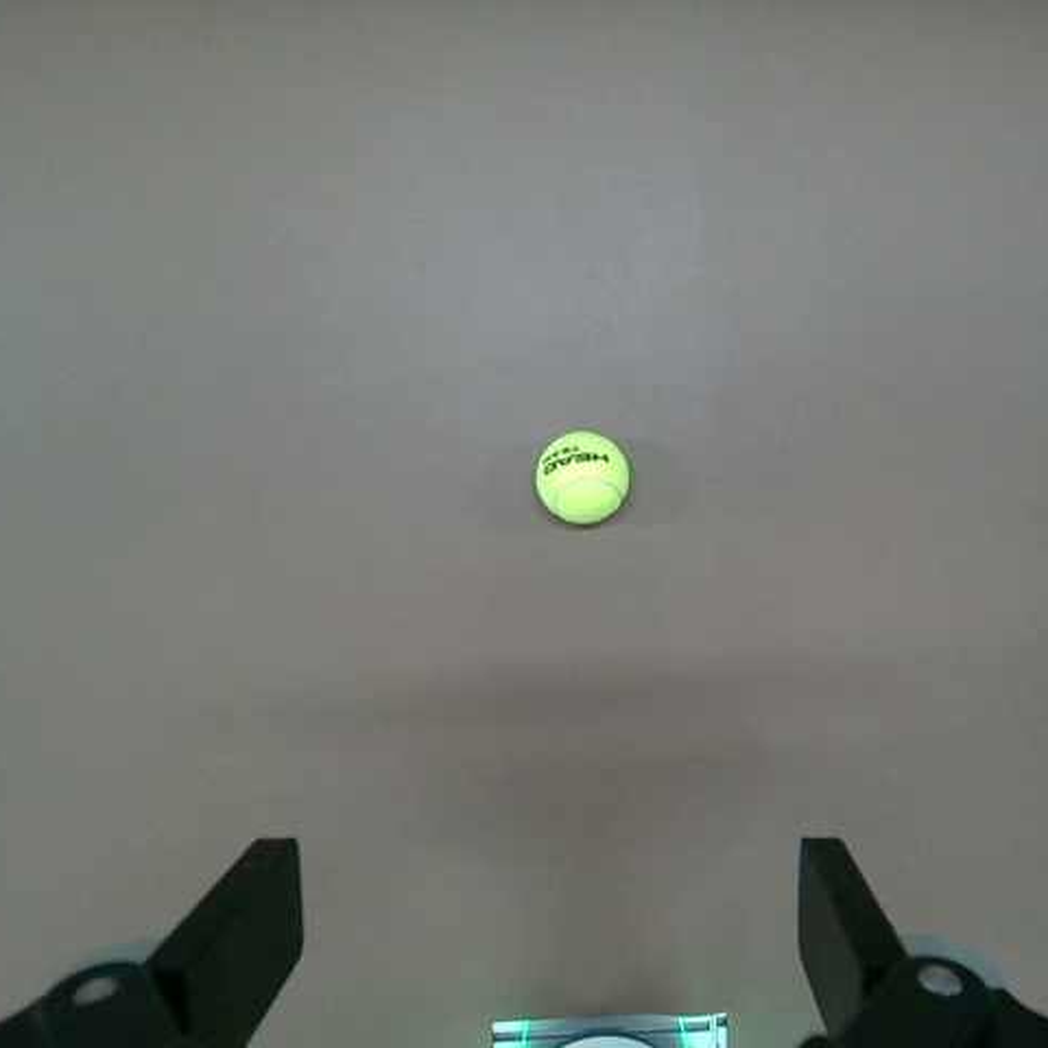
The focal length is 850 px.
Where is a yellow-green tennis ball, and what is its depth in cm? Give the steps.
Location: (584, 470)
Opposite edges: (536, 478), (627, 478)
Size in the image = 627 − 536 = 91 px
Real size ≈ 6.5 cm
Distance from the camera = focal length × real size / size in the image = 850 × 6.5 / 91 = 60.7 cm
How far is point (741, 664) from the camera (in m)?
0.649
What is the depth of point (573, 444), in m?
0.599
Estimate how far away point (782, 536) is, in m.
0.634
